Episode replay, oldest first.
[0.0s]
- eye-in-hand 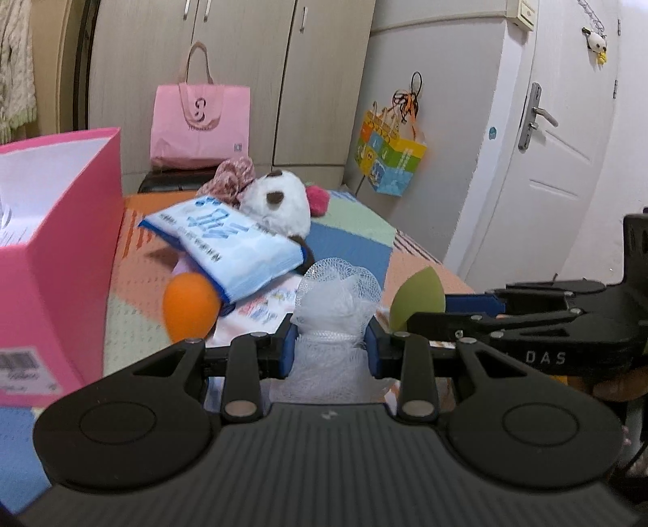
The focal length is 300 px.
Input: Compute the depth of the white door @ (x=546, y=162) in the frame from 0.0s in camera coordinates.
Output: 0.809 m
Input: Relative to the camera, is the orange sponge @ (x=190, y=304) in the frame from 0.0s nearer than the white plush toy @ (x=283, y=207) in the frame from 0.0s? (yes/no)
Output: yes
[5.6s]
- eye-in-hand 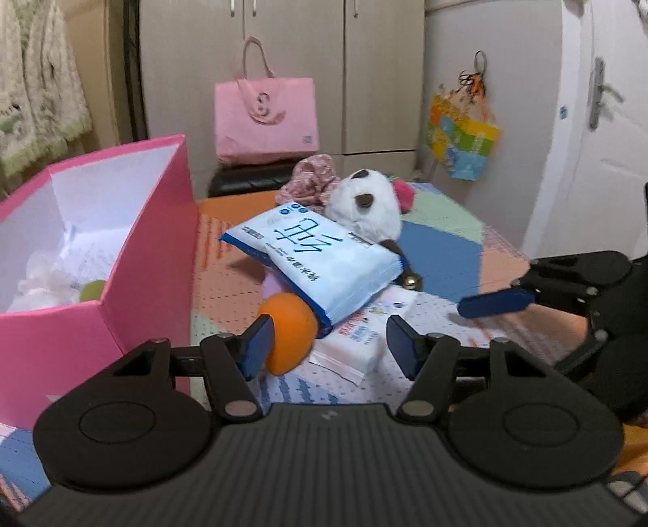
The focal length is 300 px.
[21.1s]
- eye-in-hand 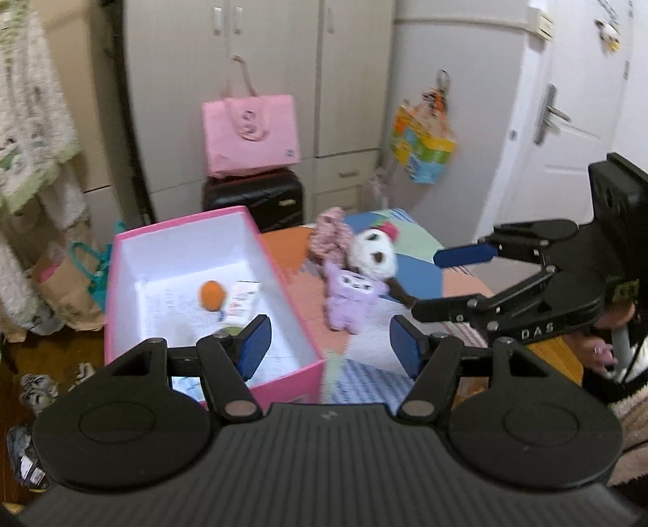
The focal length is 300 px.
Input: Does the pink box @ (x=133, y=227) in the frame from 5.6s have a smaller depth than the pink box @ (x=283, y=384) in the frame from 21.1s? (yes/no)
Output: yes
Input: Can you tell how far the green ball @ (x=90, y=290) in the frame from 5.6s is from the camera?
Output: 0.189 m
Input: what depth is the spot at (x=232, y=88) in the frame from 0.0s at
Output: 0.841 m
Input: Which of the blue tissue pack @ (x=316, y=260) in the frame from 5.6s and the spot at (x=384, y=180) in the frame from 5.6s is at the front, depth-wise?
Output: the blue tissue pack @ (x=316, y=260) in the frame from 5.6s
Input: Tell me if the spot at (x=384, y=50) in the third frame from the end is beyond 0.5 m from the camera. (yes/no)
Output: yes
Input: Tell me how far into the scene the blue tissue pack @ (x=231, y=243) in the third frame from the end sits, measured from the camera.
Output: 0.210 m
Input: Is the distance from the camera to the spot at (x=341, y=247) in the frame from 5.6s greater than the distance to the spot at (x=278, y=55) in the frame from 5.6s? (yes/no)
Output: no
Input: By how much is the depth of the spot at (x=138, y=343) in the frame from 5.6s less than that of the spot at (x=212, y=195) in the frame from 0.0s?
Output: 0.230 m
